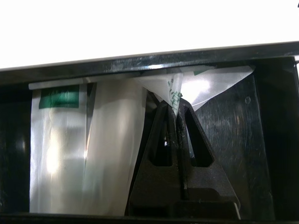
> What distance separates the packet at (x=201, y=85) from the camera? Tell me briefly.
12.8 cm from the camera.
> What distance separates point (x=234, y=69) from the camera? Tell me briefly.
13.3 cm from the camera.
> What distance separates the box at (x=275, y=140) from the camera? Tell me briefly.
14.2 cm from the camera.
